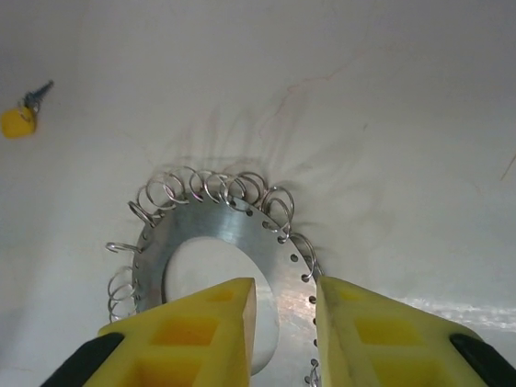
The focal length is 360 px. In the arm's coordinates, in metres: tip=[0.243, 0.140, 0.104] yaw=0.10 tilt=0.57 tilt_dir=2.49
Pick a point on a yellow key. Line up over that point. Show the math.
Yellow key: pixel (18, 120)
Where the gripper would land: (364, 222)
Offset right in the image ≈ -0.266 m
Offset up in the image ≈ 0.052 m
Image right, in the arm's axes = (cos(yaw), sin(yaw)) = (cos(0.10), sin(0.10)) = (0.995, 0.100)
Image up, in the arm's axes = (-sin(yaw), cos(yaw)) = (-0.100, 0.995)
Move = offset right × image right + offset up × image up = -0.266 × (0.995, 0.100) + 0.052 × (-0.100, 0.995) = (-0.270, 0.025) m
Goal = tip + move = (0.243, 0.140) + (-0.270, 0.025) = (-0.027, 0.165) m
Length of the move = √((-0.270)² + 0.025²) = 0.271 m
Already lined up (within 0.02 m)? 0.271 ≥ 0.02, so no
